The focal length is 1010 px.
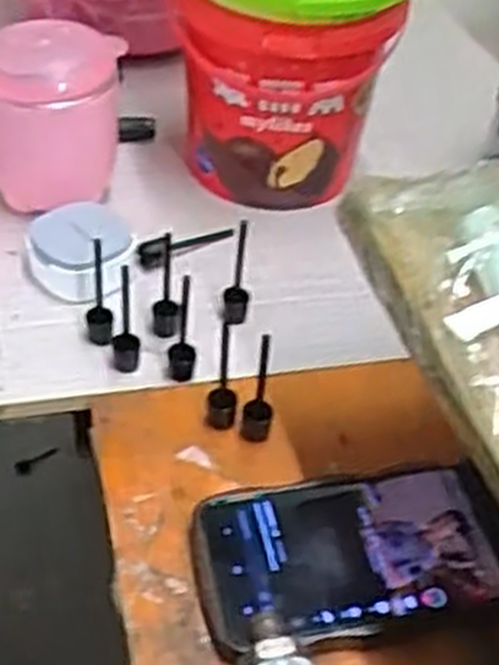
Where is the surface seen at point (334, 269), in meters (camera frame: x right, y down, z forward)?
(0.048, -0.036, 0.573)

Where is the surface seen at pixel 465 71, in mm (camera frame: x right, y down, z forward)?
(192, -233, 907)

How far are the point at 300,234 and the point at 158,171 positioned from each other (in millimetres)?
104

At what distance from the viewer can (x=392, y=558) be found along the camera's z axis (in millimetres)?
424

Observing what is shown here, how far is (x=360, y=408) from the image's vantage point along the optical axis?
49.8 cm

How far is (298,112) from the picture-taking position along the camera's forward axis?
56.8cm

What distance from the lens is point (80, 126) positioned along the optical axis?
558 mm

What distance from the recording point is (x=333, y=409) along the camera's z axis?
0.50 m

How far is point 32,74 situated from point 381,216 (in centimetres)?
23.9

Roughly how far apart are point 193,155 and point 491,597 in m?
0.34

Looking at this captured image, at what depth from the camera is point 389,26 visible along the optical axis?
54.9cm

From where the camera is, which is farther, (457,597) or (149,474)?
(149,474)

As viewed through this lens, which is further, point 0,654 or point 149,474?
point 0,654

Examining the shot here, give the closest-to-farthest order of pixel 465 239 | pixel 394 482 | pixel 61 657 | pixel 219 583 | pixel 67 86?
pixel 465 239
pixel 219 583
pixel 394 482
pixel 67 86
pixel 61 657

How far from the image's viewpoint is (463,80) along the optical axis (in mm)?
910

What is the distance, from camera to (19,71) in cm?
54.6

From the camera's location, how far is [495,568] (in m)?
0.42

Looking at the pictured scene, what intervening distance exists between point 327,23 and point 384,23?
0.113ft

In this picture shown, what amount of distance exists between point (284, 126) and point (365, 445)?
0.20 metres

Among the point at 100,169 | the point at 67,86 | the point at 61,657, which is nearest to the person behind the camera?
the point at 67,86

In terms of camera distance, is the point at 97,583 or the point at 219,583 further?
the point at 97,583

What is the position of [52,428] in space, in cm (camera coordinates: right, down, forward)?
(-26.4, 12.9, 135.2)

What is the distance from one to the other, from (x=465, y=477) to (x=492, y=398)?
0.445 ft
